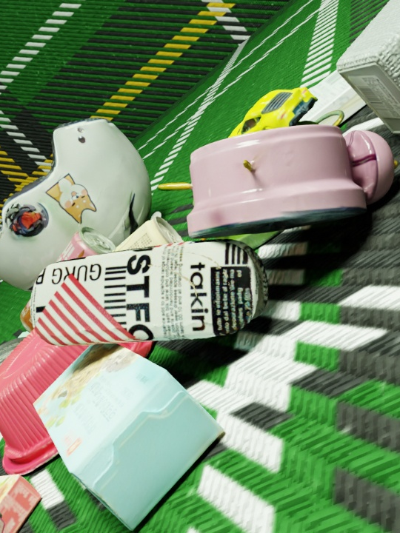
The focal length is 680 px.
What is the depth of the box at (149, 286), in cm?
47.5
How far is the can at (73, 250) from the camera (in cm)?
84.4
